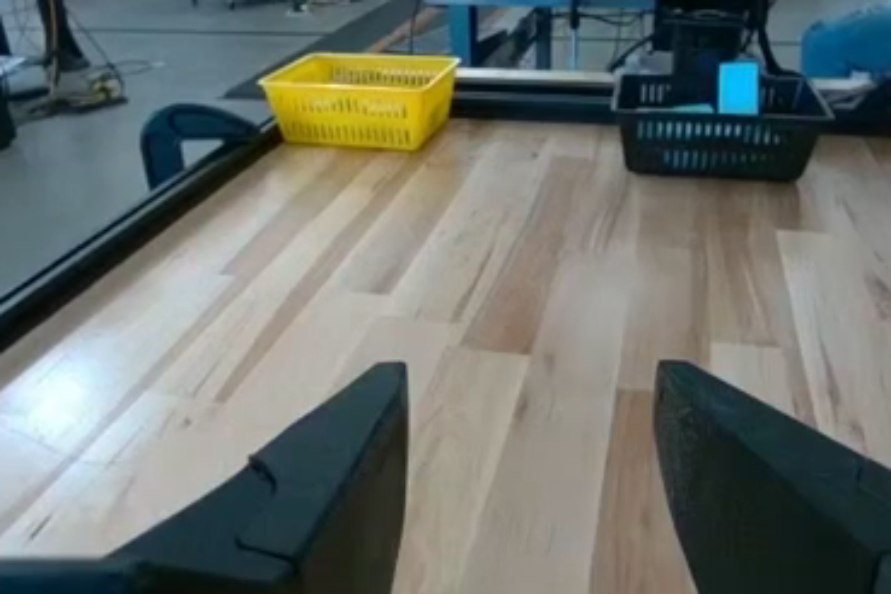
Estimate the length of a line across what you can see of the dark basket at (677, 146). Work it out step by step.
Actual size ≈ 13.9 cm
Edge pixels: (621, 127), (822, 127)
Apparent size = 822 − 621 = 201 px
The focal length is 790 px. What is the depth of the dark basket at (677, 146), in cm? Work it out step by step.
Distance from the camera = focal length × actual size ÷ apparent size = 790 × 13.9 ÷ 201 = 54.6 cm
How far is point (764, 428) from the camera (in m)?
0.082
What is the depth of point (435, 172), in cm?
61.5
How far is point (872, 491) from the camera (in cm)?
6.8
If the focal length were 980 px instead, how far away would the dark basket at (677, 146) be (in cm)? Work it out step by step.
Distance from the camera = focal length × actual size ÷ apparent size = 980 × 13.9 ÷ 201 = 67.8 cm
